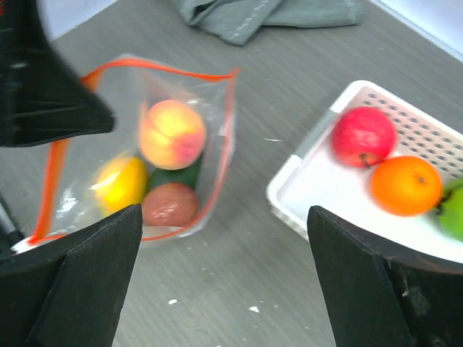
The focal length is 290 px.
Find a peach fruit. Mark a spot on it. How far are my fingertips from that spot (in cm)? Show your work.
Where the fingertips would meet: at (223, 210), depth ≈ 14.9 cm
Peach fruit: at (172, 134), depth ≈ 31.1 cm
Forward = object depth − fingertip depth = 31.1 − 14.9 = 16.2 cm
Right of the fingertips ≈ -5.8 cm
Down from the fingertips ≈ -6.5 cm
Total distance = √(forward² + right² + down²) = √(16.2² + (-5.8)² + (-6.5)²) = 18.4 cm
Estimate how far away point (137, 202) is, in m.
0.374
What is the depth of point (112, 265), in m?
0.112
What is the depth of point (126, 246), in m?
0.127
